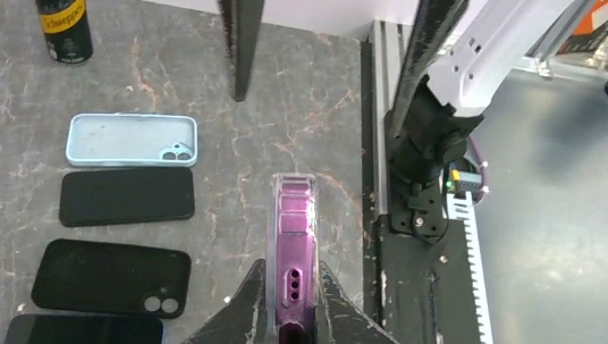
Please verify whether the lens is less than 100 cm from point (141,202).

yes

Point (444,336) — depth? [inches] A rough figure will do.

21 in

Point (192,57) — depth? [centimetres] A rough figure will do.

72 cm

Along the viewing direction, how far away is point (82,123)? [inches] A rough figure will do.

24 in

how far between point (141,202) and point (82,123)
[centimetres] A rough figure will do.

14 cm

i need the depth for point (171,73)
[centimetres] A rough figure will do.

69 cm

